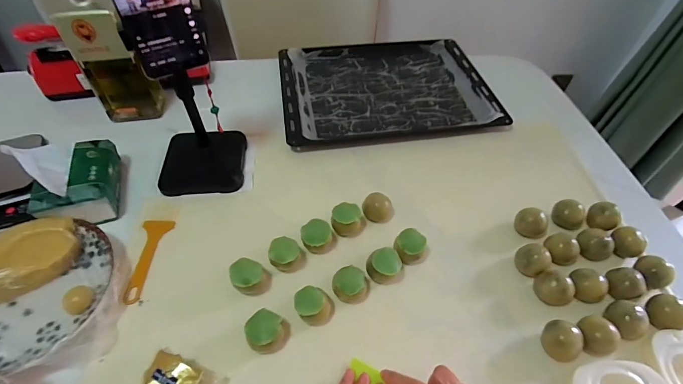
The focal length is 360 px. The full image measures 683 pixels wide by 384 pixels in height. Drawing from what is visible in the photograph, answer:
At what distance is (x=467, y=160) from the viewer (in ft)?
1.97

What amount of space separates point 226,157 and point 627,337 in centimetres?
56.9

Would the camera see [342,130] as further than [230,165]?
Yes

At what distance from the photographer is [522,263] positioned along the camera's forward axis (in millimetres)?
458

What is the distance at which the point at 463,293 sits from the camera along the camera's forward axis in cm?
45.3

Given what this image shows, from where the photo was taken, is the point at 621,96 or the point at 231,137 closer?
the point at 231,137

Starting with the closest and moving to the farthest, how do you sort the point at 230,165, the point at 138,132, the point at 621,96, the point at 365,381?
1. the point at 365,381
2. the point at 230,165
3. the point at 138,132
4. the point at 621,96

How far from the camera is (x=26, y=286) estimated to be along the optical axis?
0.42 metres

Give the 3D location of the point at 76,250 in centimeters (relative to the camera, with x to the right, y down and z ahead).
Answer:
(-32.7, 7.2, 45.1)

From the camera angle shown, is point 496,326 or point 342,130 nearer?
point 496,326

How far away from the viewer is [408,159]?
1.974 ft

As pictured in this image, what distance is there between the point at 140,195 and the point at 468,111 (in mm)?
569

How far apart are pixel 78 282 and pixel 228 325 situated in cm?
18.9

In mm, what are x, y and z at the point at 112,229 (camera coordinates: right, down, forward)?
(-311, 51, 496)

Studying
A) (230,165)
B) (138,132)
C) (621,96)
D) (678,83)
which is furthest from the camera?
(621,96)

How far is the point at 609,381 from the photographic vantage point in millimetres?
377

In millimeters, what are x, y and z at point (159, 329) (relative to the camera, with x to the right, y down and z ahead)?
(-212, 161, 426)

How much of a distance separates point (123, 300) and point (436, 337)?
369 millimetres

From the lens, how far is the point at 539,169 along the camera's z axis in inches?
22.89

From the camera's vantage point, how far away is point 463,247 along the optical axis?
49.5cm

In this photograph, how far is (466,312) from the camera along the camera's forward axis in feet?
1.44

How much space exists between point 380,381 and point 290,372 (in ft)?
0.33

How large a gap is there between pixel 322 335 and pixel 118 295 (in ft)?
0.80
